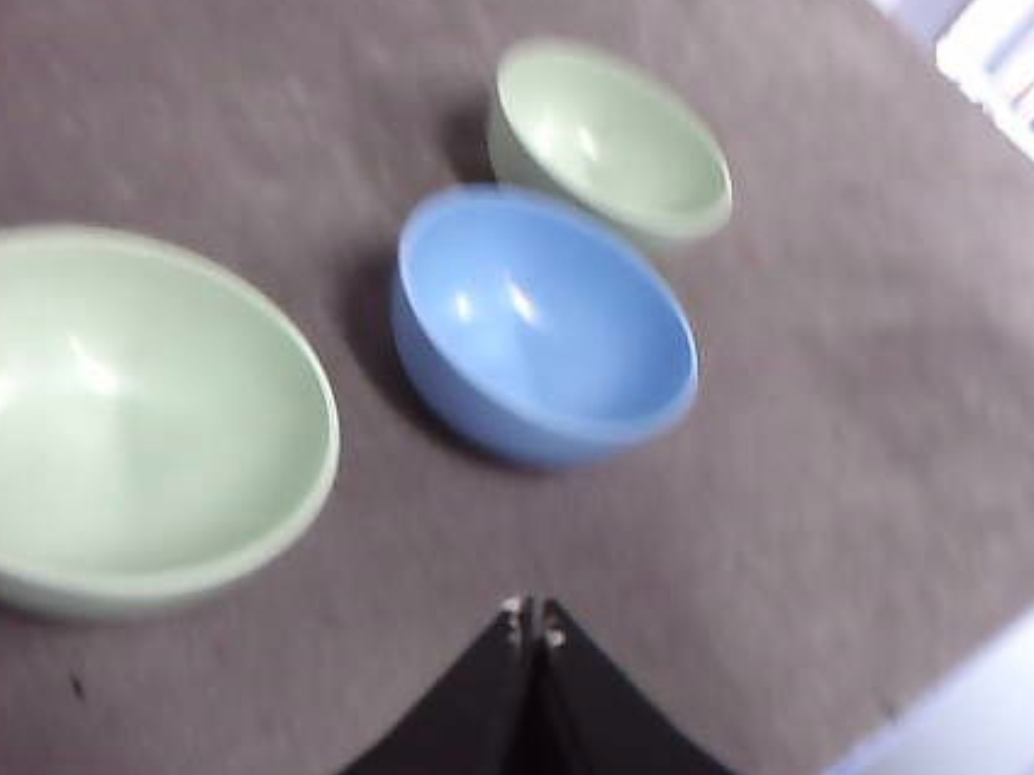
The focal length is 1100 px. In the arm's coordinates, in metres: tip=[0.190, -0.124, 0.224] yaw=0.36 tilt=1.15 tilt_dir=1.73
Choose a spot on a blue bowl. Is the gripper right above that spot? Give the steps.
Blue bowl: pixel (545, 325)
Where the gripper would land: below the image
Gap right in the image ~ 0.102 m
Gap up in the image ~ 0.320 m
Image right, in the arm's axes = (cos(yaw), sin(yaw)) = (cos(0.36), sin(0.36)) = (0.936, 0.352)
Image up, in the arm's axes = (-sin(yaw), cos(yaw)) = (-0.352, 0.936)
Move = gap right * image right + gap up * image up = 0.102 * (0.936, 0.352) + 0.320 * (-0.352, 0.936) = (-0.017, 0.335) m
New position = tip + move = (0.190, -0.124) + (-0.017, 0.335) = (0.173, 0.211) m
Length of the move = sqrt((-0.017)**2 + 0.335**2) = 0.335 m
Lined up (within 0.02 m)? 0.335 >= 0.02, so no
